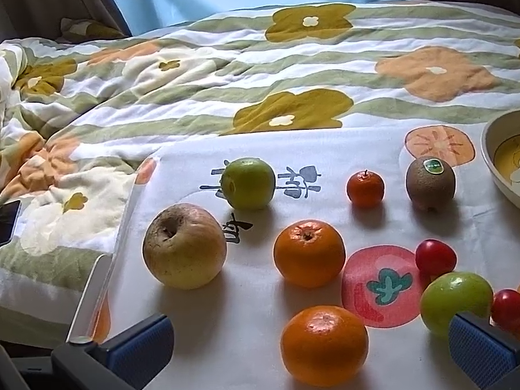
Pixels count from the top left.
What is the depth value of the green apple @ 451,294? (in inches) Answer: 11.5 inches.
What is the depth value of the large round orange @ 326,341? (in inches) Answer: 10.8 inches.
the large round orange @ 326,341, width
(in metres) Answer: 0.059 metres.
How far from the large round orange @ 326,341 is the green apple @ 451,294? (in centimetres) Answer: 9.6 centimetres.
